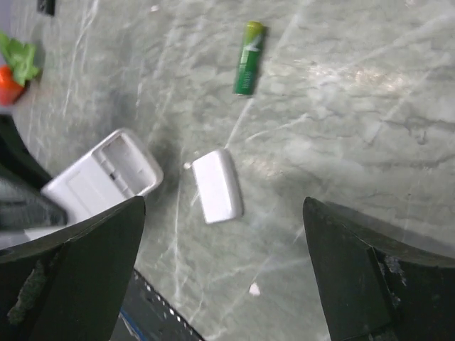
the battery located at (254, 30) how wide
Report lengths in mm. -> 12
Next: overall length of the battery located at (254, 30). Report lengths in mm. -> 43
How far back from the lens is the battery located at (254, 30), in mm? -> 167
